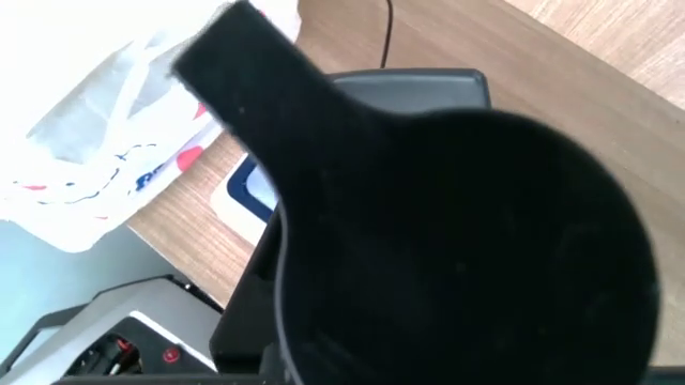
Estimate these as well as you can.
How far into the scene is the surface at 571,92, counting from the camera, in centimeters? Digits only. 41.2
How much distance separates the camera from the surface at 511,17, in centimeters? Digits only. 44.5
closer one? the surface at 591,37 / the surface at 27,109 surface at 27,109
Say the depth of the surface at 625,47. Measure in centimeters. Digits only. 40.4
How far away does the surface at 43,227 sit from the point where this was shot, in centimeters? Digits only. 26.5
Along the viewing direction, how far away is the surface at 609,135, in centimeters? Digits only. 39.7
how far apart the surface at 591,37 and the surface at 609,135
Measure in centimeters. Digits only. 12.4
